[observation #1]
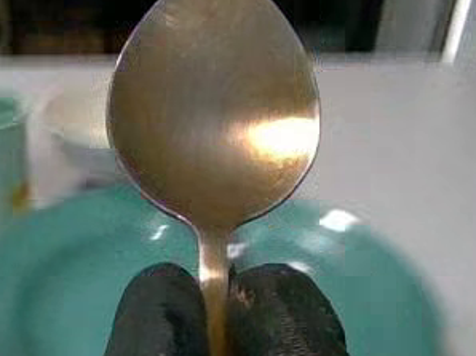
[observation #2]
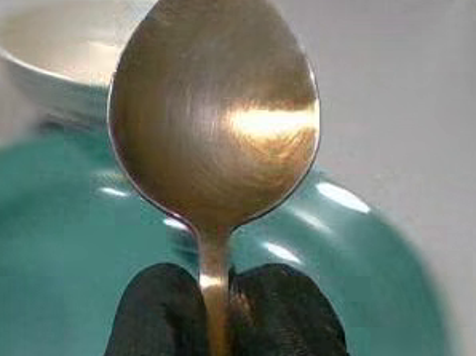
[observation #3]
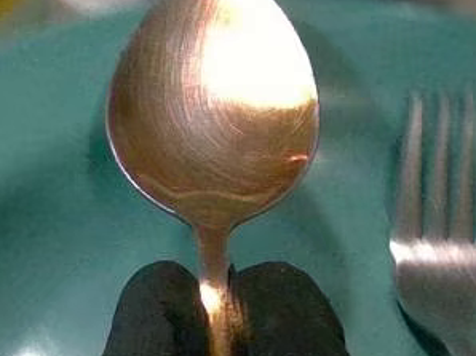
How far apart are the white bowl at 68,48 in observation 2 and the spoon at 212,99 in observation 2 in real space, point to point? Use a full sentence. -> The 3D distance between the white bowl at 68,48 in observation 2 and the spoon at 212,99 in observation 2 comes to 325 mm.
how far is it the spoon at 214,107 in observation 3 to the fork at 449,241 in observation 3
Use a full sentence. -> A string stretched from the spoon at 214,107 in observation 3 to the fork at 449,241 in observation 3 would measure 59 mm.
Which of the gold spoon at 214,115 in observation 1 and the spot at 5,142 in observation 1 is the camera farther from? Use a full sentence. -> Between the gold spoon at 214,115 in observation 1 and the spot at 5,142 in observation 1, the object deeper in the scene is the spot at 5,142 in observation 1.
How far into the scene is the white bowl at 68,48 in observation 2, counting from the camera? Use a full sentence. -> The camera is separated from the white bowl at 68,48 in observation 2 by 426 mm.
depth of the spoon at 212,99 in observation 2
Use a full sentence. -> The z-distance from the camera to the spoon at 212,99 in observation 2 is 127 mm.
